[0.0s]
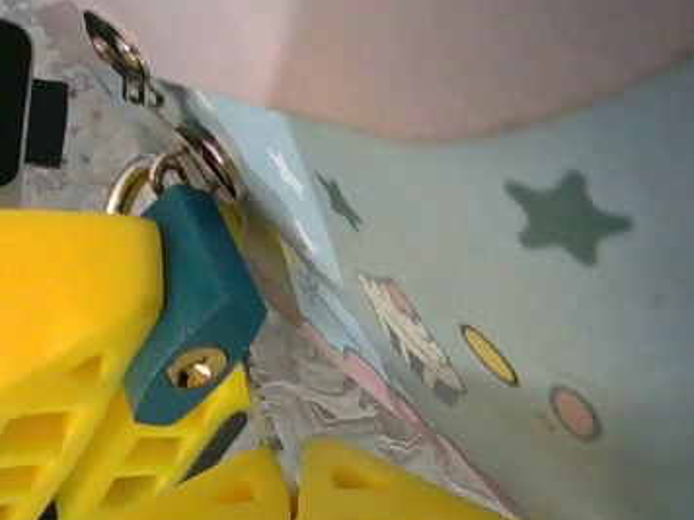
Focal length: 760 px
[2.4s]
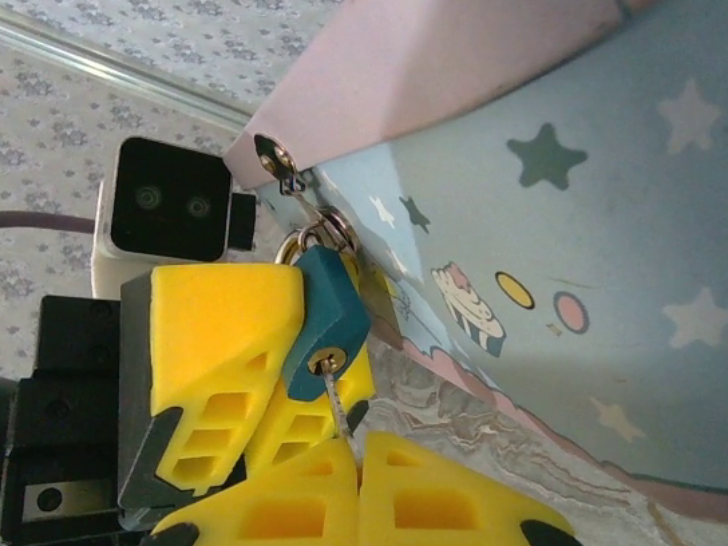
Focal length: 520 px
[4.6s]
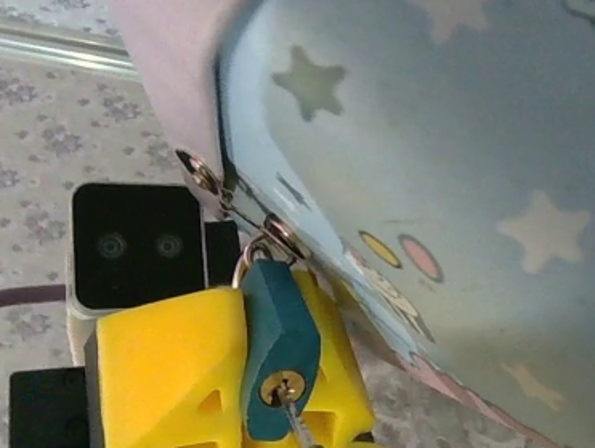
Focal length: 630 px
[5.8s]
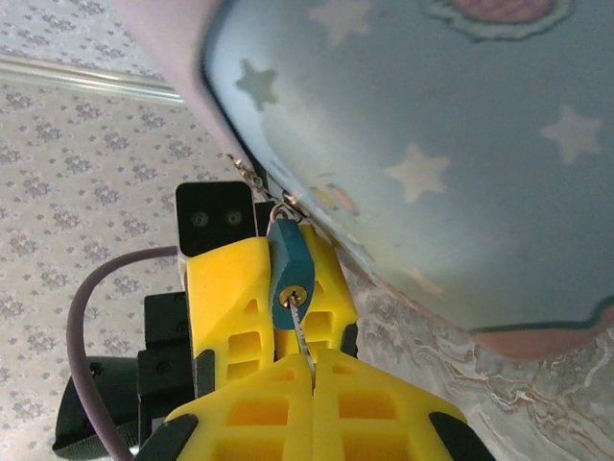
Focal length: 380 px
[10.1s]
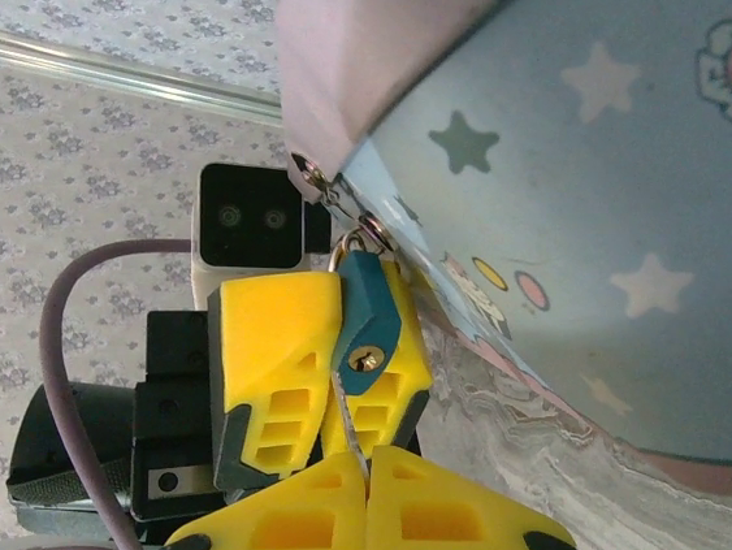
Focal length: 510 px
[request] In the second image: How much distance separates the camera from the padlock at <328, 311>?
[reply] 10.3cm
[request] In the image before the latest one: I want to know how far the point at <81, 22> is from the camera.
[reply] 63.6cm
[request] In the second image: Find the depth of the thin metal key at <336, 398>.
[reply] 10.6cm
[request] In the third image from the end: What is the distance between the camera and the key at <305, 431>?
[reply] 11.3cm
